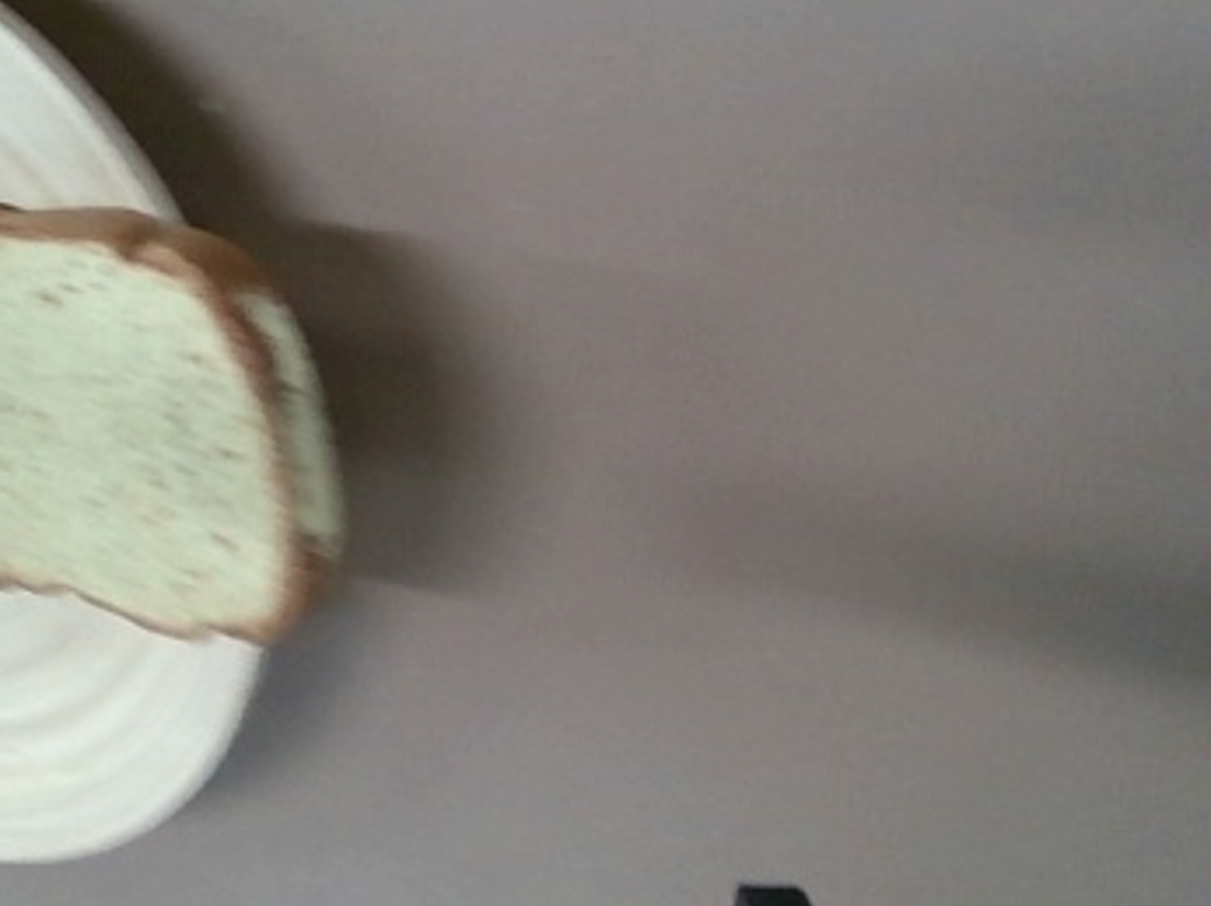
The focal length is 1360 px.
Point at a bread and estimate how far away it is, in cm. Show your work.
Pixel: (120, 362)
Edge pixels: (67, 211), (203, 630)
Apparent size = sqrt((203 - 67)^2 + (630 - 211)^2) = 441 px
Real size ≈ 10.9 cm
Distance = focal length * real size / apparent size = 1360 * 10.9 / 441 = 33.6 cm
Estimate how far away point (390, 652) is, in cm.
39.6
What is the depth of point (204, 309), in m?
0.30
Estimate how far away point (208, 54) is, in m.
0.35
